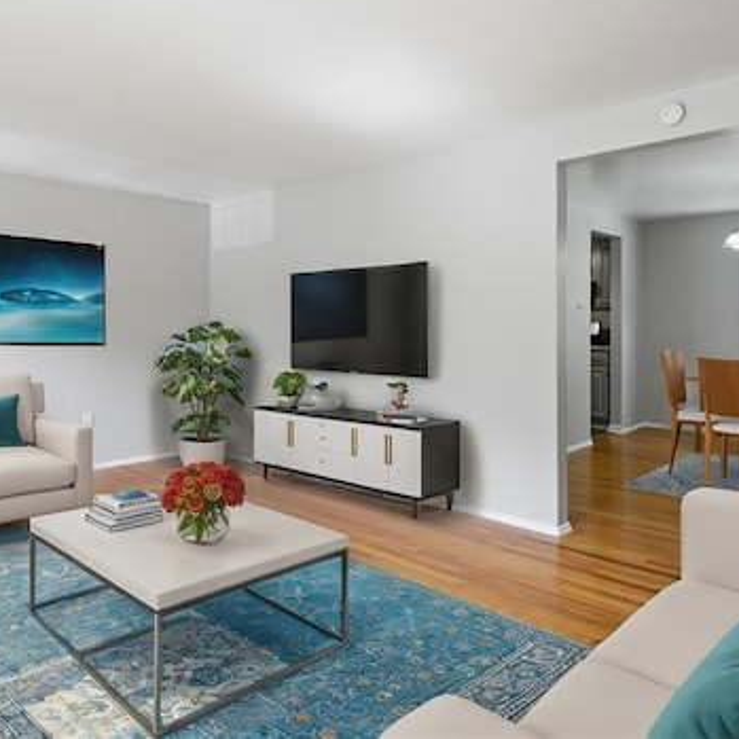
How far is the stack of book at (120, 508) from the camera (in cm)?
274.6
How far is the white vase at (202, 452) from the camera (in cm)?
562.1
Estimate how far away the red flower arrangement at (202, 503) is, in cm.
245.9
